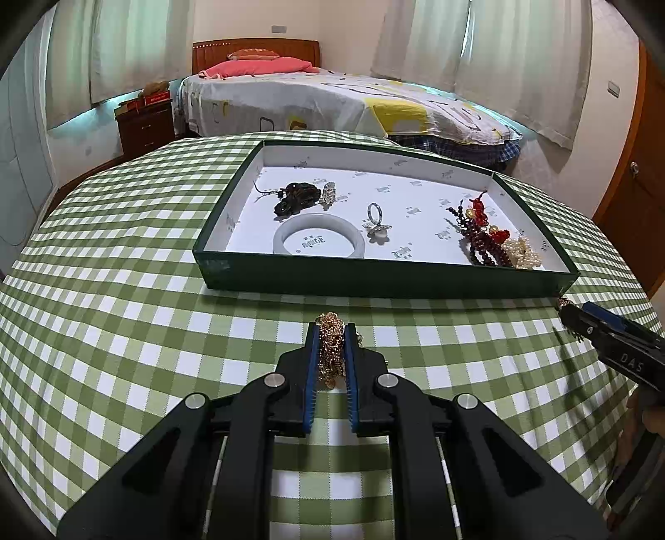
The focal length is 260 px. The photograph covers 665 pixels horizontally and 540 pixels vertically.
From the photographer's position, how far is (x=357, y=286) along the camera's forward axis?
160mm

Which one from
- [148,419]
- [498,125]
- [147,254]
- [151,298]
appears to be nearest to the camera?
[148,419]

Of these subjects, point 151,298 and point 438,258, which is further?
point 438,258

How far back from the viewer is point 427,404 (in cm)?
6.5

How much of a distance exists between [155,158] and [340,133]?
1.146 feet

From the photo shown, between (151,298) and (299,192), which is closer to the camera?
(151,298)

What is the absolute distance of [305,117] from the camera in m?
0.589

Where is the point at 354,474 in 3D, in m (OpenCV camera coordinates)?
(0.010, 0.097, 0.091)

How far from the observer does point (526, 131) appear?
1.126 metres

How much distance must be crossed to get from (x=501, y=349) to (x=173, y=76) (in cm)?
247.4

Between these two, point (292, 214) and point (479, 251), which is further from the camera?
point (292, 214)

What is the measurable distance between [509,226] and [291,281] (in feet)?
0.919

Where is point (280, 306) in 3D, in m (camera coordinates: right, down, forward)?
(-0.033, 0.024, 0.158)

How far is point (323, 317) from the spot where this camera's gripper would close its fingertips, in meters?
0.010

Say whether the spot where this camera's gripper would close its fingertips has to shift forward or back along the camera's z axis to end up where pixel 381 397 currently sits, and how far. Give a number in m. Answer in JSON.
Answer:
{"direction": "back", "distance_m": 0.057}

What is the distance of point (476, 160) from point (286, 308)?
1.164 meters

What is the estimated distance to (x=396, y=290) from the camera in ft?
0.538

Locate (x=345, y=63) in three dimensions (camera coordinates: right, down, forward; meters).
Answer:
(0.129, -2.036, 1.947)

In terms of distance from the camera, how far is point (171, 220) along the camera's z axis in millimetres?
211

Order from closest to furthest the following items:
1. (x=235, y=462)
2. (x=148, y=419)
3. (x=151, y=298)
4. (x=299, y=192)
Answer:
(x=235, y=462) < (x=148, y=419) < (x=151, y=298) < (x=299, y=192)

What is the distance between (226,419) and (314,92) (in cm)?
67.9

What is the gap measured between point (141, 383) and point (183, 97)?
2179 millimetres

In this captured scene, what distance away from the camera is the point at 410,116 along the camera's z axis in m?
0.531

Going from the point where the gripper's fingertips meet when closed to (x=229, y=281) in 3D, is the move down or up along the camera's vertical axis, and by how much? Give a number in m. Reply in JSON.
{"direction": "up", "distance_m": 0.026}

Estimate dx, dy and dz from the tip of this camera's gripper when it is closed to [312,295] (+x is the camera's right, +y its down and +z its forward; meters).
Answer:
(-0.013, -0.017, 0.036)

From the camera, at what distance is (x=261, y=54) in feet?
4.945

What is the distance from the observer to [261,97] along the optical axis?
0.698 m
